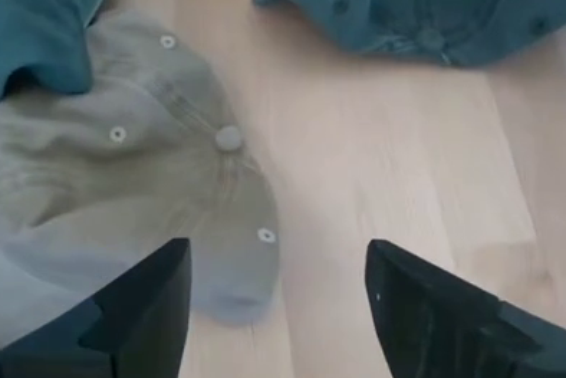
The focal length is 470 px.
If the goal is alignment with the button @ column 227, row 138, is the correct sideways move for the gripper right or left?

left

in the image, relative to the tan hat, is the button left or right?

right

